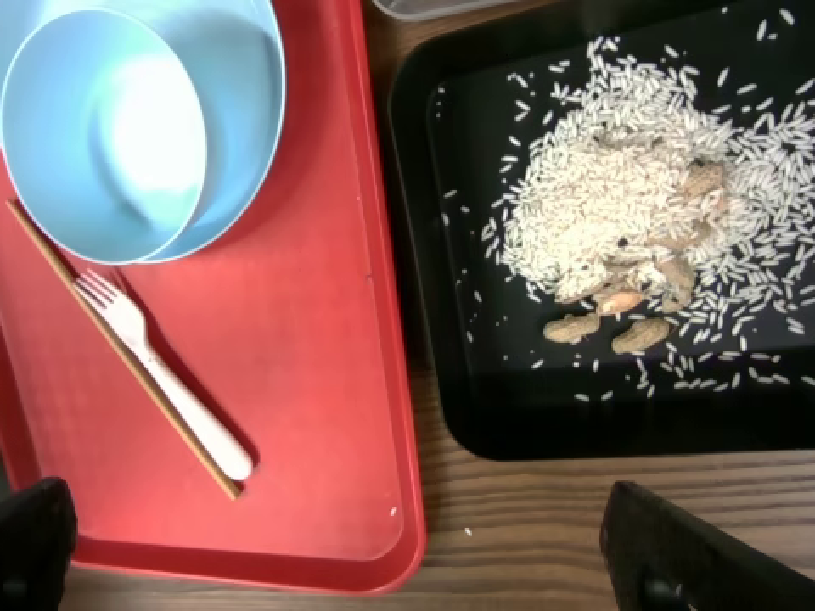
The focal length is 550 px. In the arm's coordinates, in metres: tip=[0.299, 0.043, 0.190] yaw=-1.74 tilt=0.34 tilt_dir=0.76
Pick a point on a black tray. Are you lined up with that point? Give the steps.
Black tray: at (515, 414)
Going straight down, the gripper lands at: (444, 295)
Error right in the picture ≈ 0.038 m
Error up in the picture ≈ -0.062 m
Picture right, in the arm's axes = (cos(yaw), sin(yaw)) = (cos(-1.74), sin(-1.74)) = (-0.168, -0.986)
Picture up, in the arm's axes = (-sin(yaw), cos(yaw)) = (0.986, -0.168)
Move = error right × picture right + error up × picture up = 0.038 × (-0.168, -0.986) + (-0.062) × (0.986, -0.168) = (-0.068, -0.027) m
Target = tip + move = (0.299, 0.043) + (-0.068, -0.027) = (0.231, 0.016) m
Length of the move = √((-0.068)² + (-0.027)²) = 0.073 m
Lined up (within 0.02 m)? 0.073 ≥ 0.02, so no
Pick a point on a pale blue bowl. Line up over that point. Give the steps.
Pale blue bowl: at (102, 133)
Going straight down, the gripper lands at: (444, 295)
Error right in the picture ≈ -0.200 m
Error up in the picture ≈ 0.080 m
Picture right, in the arm's axes = (cos(yaw), sin(yaw)) = (cos(-1.74), sin(-1.74)) = (-0.168, -0.986)
Picture up, in the arm's axes = (-sin(yaw), cos(yaw)) = (0.986, -0.168)
Move = error right × picture right + error up × picture up = -0.200 × (-0.168, -0.986) + 0.080 × (0.986, -0.168) = (0.112, 0.184) m
Target = tip + move = (0.299, 0.043) + (0.112, 0.184) = (0.411, 0.227) m
Length of the move = √(0.112² + 0.184²) = 0.215 m
Lined up before moving (within 0.02 m)? 0.215 ≥ 0.02, so no
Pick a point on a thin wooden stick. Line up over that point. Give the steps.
Thin wooden stick: at (118, 347)
Going straight down, the gripper lands at: (444, 295)
Error right in the picture ≈ -0.202 m
Error up in the picture ≈ -0.049 m
Picture right, in the arm's axes = (cos(yaw), sin(yaw)) = (cos(-1.74), sin(-1.74)) = (-0.168, -0.986)
Picture up, in the arm's axes = (-sin(yaw), cos(yaw)) = (0.986, -0.168)
Move = error right × picture right + error up × picture up = -0.202 × (-0.168, -0.986) + (-0.049) × (0.986, -0.168) = (-0.014, 0.207) m
Target = tip + move = (0.299, 0.043) + (-0.014, 0.207) = (0.285, 0.250) m
Length of the move = √((-0.014)² + 0.207²) = 0.207 m
Lined up before moving (within 0.02 m)? 0.207 ≥ 0.02, so no
